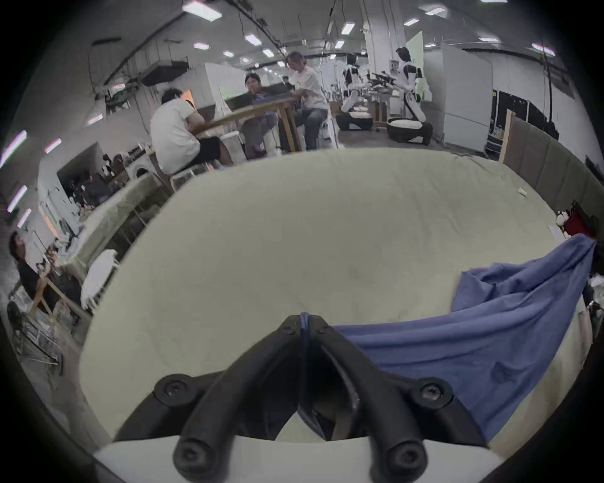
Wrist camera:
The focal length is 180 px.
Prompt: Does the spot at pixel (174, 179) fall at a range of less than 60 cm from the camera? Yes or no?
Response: no

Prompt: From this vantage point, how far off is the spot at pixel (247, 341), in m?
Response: Maybe 0.241 m.

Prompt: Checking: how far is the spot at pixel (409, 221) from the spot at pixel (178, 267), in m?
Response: roughly 0.570 m

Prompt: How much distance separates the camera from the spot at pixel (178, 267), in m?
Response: 0.384 m.

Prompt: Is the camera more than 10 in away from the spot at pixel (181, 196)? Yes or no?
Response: yes

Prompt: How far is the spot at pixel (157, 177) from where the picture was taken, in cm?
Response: Depth: 132.4 cm.

